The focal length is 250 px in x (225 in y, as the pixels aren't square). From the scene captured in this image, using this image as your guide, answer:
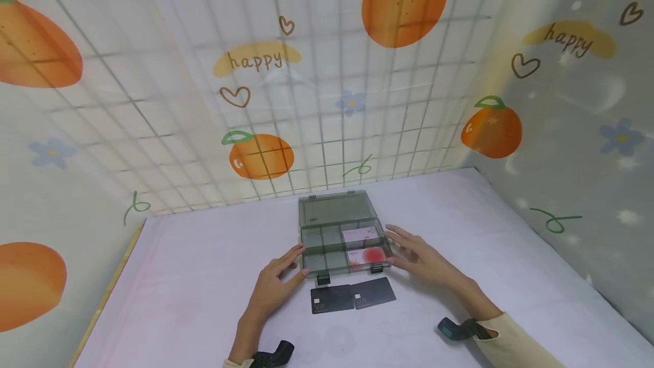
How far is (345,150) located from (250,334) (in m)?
0.483

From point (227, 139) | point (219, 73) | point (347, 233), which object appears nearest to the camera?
point (219, 73)

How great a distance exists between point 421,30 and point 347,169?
1.264 feet

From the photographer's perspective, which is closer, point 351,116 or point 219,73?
point 219,73

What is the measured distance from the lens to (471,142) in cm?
71.2

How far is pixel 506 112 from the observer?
61.2 cm

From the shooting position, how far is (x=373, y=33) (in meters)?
0.444

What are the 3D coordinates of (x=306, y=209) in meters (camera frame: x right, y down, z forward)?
(-0.063, 0.081, 0.691)

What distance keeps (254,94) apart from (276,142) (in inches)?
5.32

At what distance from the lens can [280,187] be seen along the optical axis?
71.5 centimetres

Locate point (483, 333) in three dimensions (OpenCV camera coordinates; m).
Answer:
(0.257, 0.278, 0.407)

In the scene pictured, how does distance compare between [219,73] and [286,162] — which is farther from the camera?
[286,162]

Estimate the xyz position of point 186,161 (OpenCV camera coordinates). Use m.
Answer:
(-0.342, -0.059, 0.590)

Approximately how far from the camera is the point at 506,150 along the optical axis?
0.637 meters

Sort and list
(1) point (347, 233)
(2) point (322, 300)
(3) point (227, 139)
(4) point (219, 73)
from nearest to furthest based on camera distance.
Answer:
(4) point (219, 73) → (2) point (322, 300) → (3) point (227, 139) → (1) point (347, 233)

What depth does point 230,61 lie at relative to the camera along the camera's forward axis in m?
0.435

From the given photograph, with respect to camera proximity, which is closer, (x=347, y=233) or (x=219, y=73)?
(x=219, y=73)

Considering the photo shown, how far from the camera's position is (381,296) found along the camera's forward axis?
504 mm

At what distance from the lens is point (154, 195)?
66.3 cm

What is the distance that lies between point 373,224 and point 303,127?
32.4 cm

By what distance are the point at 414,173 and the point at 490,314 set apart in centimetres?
45.4

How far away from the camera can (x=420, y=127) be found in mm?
638

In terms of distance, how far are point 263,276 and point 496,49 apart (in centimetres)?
71.2
